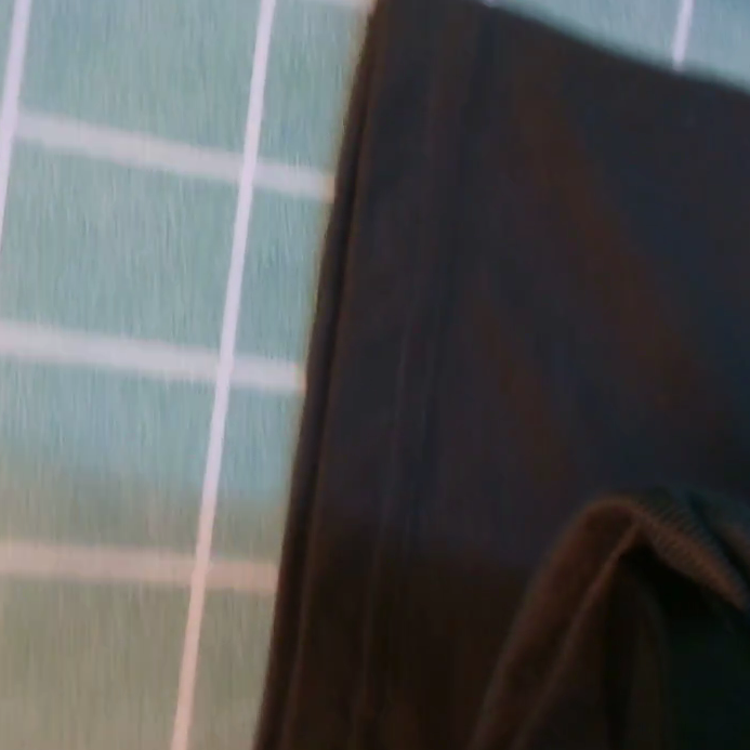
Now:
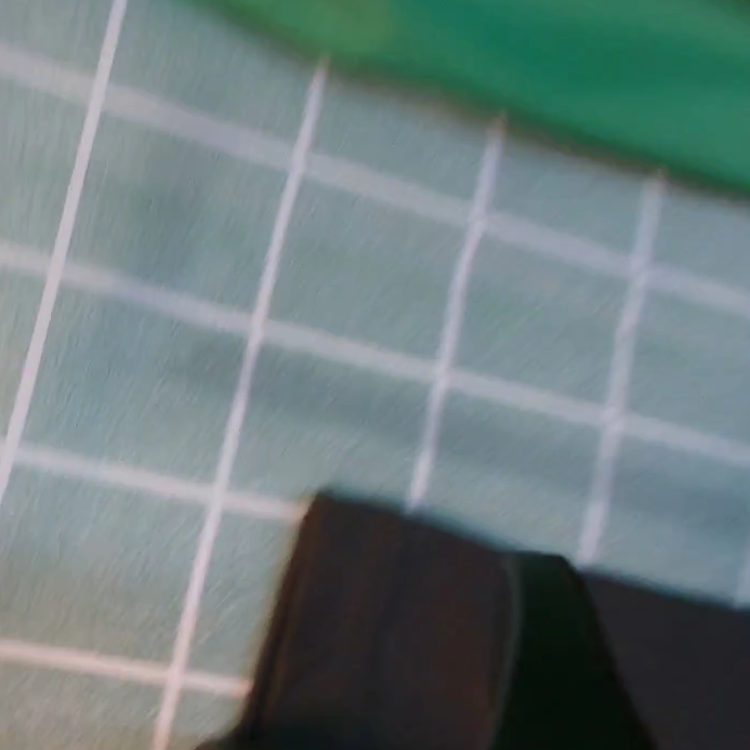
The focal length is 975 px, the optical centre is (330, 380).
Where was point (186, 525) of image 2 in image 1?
[245, 28]
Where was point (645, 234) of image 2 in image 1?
out of view
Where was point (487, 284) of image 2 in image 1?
out of view
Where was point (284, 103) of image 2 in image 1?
out of view
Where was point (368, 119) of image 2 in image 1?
out of view
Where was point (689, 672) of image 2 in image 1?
out of view
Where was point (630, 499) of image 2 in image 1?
[730, 6]
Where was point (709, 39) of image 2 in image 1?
out of view
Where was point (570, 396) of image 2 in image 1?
out of view
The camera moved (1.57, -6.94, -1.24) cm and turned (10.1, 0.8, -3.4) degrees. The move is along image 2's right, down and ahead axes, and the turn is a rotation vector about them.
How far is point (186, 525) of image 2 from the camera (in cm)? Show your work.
Same point in image 1: (245, 28)
Lens distortion: small
Corrected for the turn = (245, 28) rotated by (-10.1, -0.8, 3.4) degrees = (251, 208)
Shift in y = 208 - 525 = -317 px
Pixels from centre = 208 - 380 = -172 px
Depth = (focal length * move down - pixels from centre * move ahead) / shift = (975 * (-6.94) - (-172) * (-1.24)) / (-317) = (-6766.5 - 213.28) / (-317) = -6979.78 / (-317) = 22.0 cm
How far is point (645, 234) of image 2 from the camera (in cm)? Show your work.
Same point in image 1: out of view, so can't triangulate
Depth ≈ 25.6 cm
